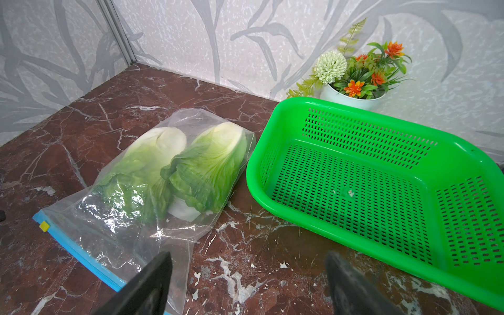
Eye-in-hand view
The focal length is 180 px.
### Find the left/right offset of the green basket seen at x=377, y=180 relative to the tips of the gripper. (in inches) Just the number. Count right as positive.
10.9

### Find the left/right offset of the blue strip seen at x=102, y=272 relative to the tips of the gripper. (in inches) Just the number. Count right as positive.
-7.6

### Given the gripper's current pointing direction, how far ahead of the fingertips is the green basket, in inches? Just the number.
10.2

